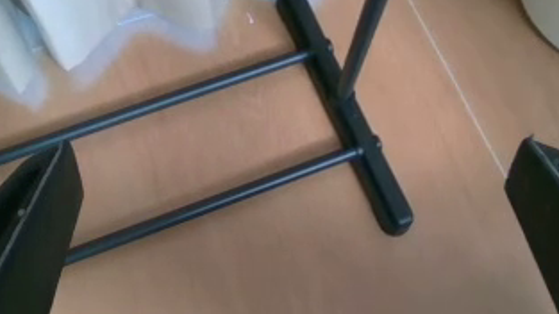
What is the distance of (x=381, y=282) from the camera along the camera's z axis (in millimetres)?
771

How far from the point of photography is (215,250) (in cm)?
77.2

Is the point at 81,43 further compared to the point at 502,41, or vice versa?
the point at 502,41

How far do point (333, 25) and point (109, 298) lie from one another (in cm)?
51.9

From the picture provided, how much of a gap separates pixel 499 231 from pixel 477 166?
0.096 metres

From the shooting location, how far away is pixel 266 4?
92.3 cm

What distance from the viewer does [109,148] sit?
816 mm

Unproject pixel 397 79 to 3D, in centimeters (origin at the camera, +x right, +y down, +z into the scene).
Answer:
(17.4, -11.5, 88.9)

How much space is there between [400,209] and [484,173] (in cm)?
15.1

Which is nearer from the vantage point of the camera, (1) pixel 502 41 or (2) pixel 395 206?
(2) pixel 395 206

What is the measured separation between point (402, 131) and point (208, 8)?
1.069ft

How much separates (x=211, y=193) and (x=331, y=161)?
169 mm

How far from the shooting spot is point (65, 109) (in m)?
0.834

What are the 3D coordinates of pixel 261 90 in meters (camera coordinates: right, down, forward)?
(-0.027, -0.098, 0.867)

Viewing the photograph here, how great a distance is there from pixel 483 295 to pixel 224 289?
340 mm

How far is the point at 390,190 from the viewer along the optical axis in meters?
0.788

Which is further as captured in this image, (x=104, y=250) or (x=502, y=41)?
(x=502, y=41)

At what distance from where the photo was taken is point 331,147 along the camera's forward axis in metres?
0.839

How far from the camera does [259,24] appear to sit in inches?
35.84

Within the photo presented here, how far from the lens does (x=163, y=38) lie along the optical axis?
2.913 feet

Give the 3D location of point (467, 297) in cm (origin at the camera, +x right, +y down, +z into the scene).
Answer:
(24.5, 18.4, 77.2)
